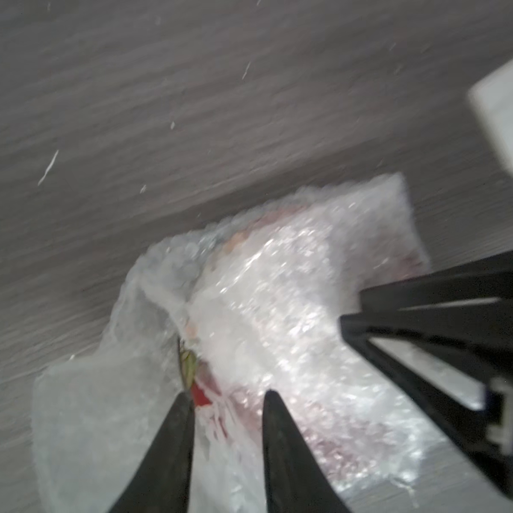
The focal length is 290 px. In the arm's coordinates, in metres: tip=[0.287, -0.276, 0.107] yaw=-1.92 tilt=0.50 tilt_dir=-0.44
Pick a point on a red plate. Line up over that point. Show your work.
Red plate: pixel (201, 396)
Spot straight below the gripper: (213, 355)
Error right in the image: about -0.006 m
Error up in the image: about -0.021 m
Image right, in the arm's axes = (cos(yaw), sin(yaw)) = (cos(-1.92), sin(-1.92)) = (-0.342, -0.940)
Image up, in the arm's axes = (-sin(yaw), cos(yaw)) = (0.940, -0.342)
Move = error right * image right + error up * image up = -0.006 * (-0.342, -0.940) + (-0.021) * (0.940, -0.342) = (-0.018, 0.013) m
New position = tip + move = (0.287, -0.276) + (-0.018, 0.013) = (0.269, -0.263) m
Length of the move = sqrt((-0.018)^2 + 0.013^2) = 0.022 m
Lined up before moving (within 0.02 m)? 0.022 >= 0.02, so no
